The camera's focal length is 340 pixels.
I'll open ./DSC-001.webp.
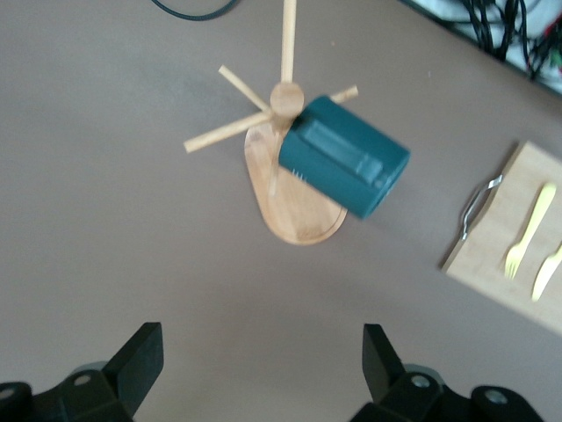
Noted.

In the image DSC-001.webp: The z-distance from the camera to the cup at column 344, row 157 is 27 cm.
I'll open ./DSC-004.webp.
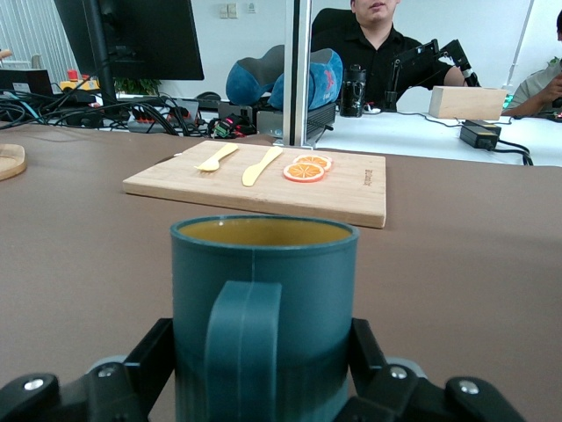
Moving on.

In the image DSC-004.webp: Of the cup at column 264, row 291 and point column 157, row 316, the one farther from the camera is point column 157, row 316.
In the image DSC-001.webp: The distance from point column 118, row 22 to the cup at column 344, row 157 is 44 cm.
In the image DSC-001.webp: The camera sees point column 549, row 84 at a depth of 53 cm.
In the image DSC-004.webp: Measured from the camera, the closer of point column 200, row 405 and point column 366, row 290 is point column 200, row 405.
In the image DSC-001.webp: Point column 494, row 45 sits 52 cm from the camera.
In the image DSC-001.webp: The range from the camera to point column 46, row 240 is 54 cm.
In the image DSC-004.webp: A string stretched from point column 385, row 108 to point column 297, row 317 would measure 122 cm.
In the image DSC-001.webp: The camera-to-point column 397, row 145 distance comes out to 27 cm.
